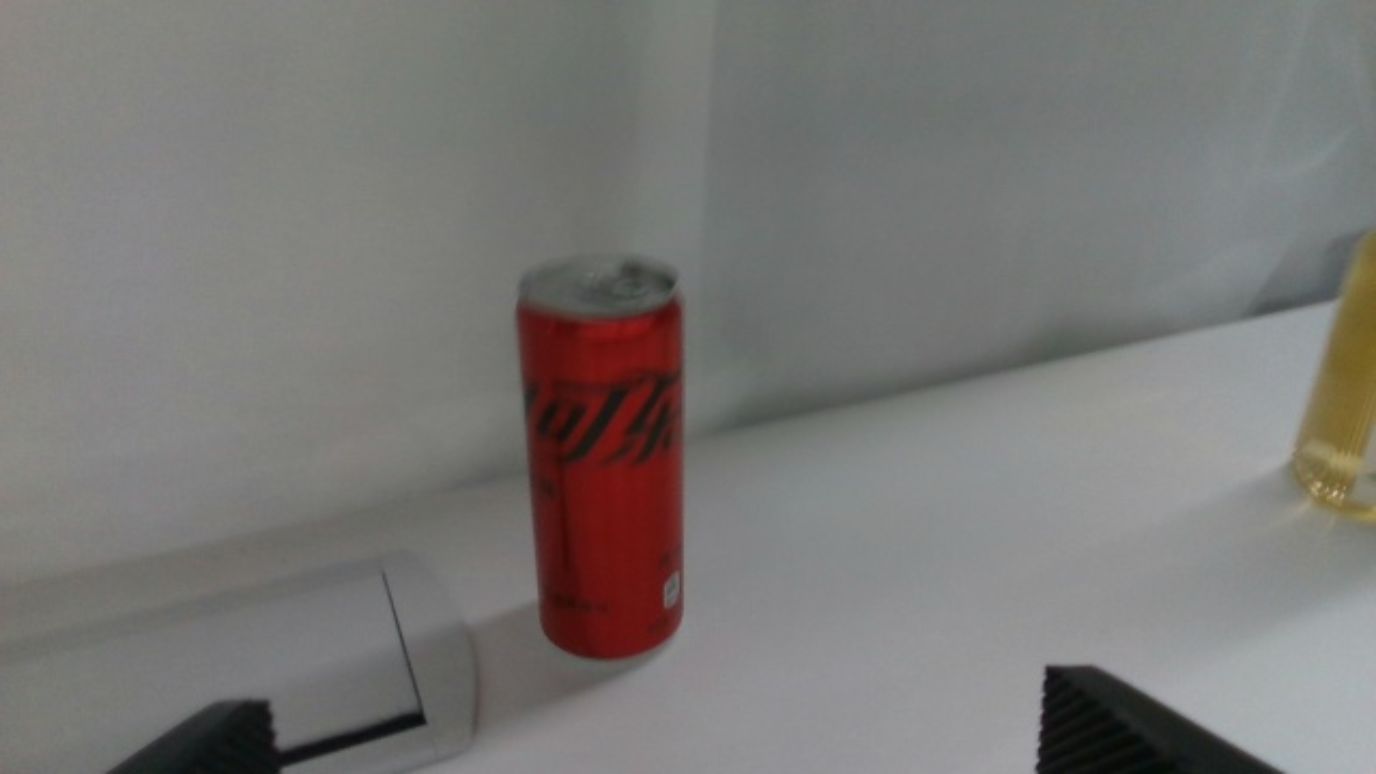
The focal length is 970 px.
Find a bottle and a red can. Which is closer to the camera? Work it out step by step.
Bottle: at (1336, 443), depth ≈ 44.8 cm
Red can: at (598, 312), depth ≈ 28.7 cm
Compare the depths: 28.7 < 44.8
Closer: red can
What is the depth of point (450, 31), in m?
0.359
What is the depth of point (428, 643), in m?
0.367
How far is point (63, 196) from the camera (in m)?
0.335
